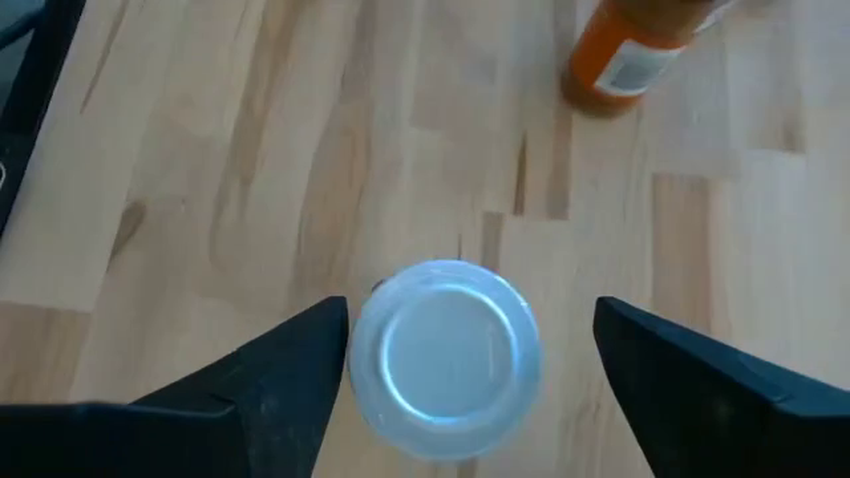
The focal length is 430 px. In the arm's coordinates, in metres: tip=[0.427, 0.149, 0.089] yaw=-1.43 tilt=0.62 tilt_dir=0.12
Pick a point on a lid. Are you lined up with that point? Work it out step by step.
Lid: pixel (444, 364)
Where the gripper would land if lowered straight down: (473, 314)
Error right in the picture ≈ -0.008 m
Error up in the picture ≈ -0.012 m
Picture right, in the arm's axes = (cos(yaw), sin(yaw)) = (cos(-1.43), sin(-1.43)) = (0.140, -0.990)
Picture up, in the arm's axes = (-sin(yaw), cos(yaw)) = (0.990, 0.140)
Move = error right × picture right + error up × picture up = -0.008 × (0.140, -0.990) + (-0.012) × (0.990, 0.140) = (-0.013, 0.006) m
Goal = tip + move = (0.427, 0.149) + (-0.013, 0.006) = (0.414, 0.155) m
Length of the move = √((-0.013)² + 0.006²) = 0.014 m
Lined up (within 0.02 m)? 0.014 < 0.02, so yes
